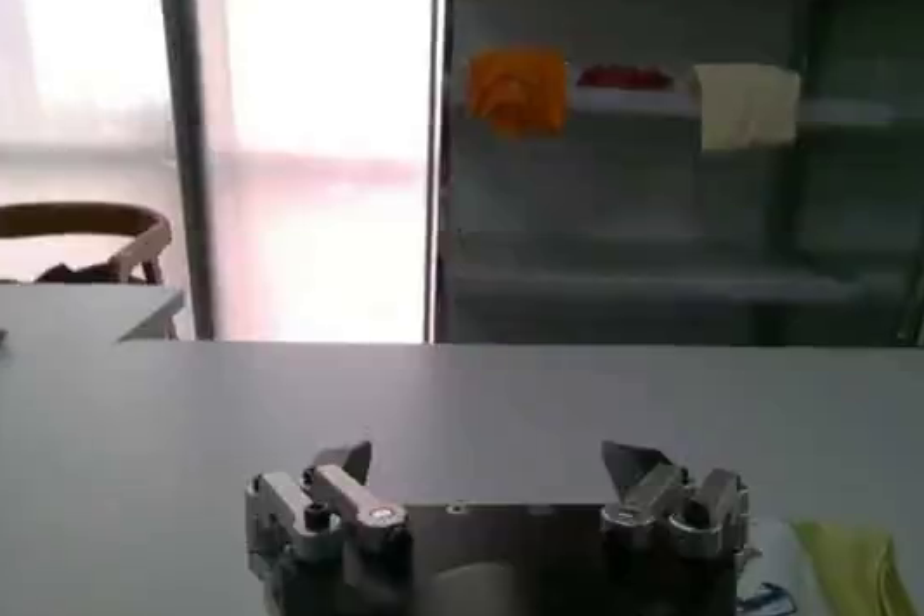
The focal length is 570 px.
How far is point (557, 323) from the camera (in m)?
1.573
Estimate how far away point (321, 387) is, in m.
0.512
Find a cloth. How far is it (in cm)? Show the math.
Location: (748, 91)
Edges: (748, 65), (748, 148)
Size in the image = 148 - 65 = 83 px
Real size ≈ 15.5 cm
Distance from the camera = focal length × real size / size in the image = 570 × 15.5 / 83 = 106.4 cm
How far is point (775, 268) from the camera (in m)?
1.334
